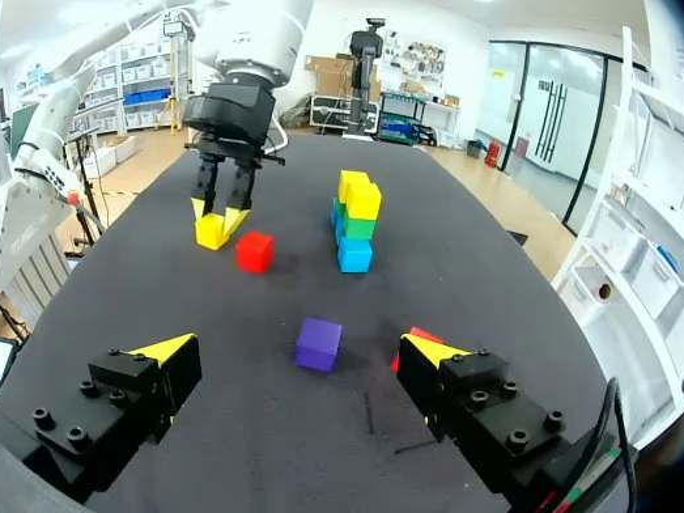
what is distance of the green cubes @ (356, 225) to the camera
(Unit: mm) About 293 mm
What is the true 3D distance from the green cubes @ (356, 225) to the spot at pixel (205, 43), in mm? About 295 mm
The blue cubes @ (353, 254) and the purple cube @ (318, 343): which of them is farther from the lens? The blue cubes
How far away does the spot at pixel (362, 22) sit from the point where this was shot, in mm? About 3197 mm
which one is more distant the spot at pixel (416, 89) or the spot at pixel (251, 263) The spot at pixel (416, 89)
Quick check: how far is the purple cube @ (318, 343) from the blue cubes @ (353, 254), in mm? About 124 mm
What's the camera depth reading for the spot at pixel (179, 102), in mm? About 3476 mm
